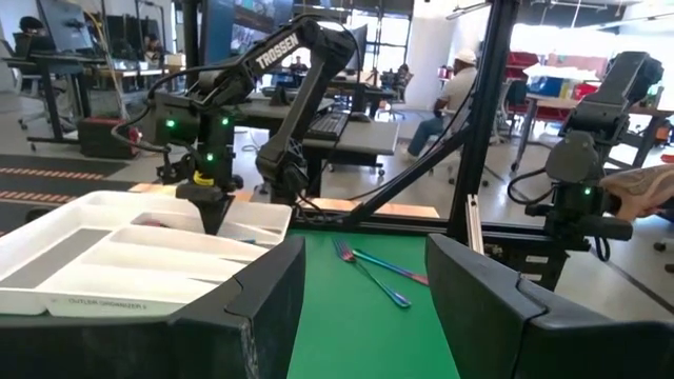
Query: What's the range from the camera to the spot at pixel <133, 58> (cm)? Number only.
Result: 439.1
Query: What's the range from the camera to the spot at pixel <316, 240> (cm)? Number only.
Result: 65.1
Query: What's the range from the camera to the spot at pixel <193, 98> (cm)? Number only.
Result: 51.0
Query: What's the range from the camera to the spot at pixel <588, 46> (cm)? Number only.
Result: 433.0
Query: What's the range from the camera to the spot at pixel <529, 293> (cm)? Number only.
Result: 6.7
